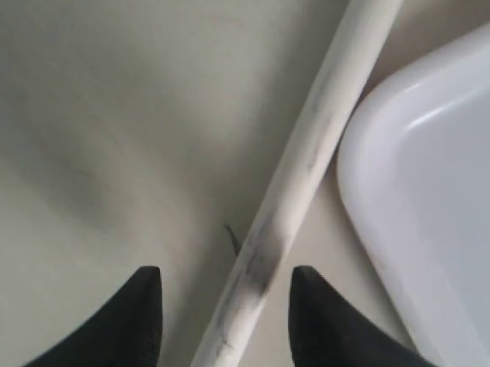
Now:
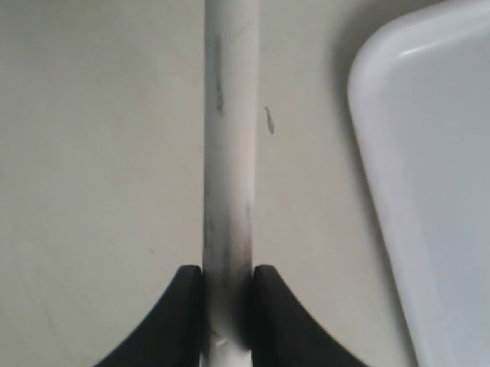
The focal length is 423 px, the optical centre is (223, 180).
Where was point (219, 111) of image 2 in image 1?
moved
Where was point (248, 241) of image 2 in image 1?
moved
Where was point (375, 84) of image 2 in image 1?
[375, 165]
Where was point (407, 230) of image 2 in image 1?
[466, 366]
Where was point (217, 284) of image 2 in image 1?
moved
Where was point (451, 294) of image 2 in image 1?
out of view
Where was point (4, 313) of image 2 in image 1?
out of view
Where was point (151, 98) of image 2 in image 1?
[57, 235]
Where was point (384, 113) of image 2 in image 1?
[398, 204]
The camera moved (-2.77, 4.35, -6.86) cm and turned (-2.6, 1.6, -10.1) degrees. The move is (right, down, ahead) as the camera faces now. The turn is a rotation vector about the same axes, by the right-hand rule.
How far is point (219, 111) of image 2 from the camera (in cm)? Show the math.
Match in image 1: it moved, so can't triangulate
Estimated depth: about 10.6 cm
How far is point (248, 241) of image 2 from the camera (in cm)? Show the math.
Match in image 1: it moved, so can't triangulate
Estimated depth: about 11.0 cm
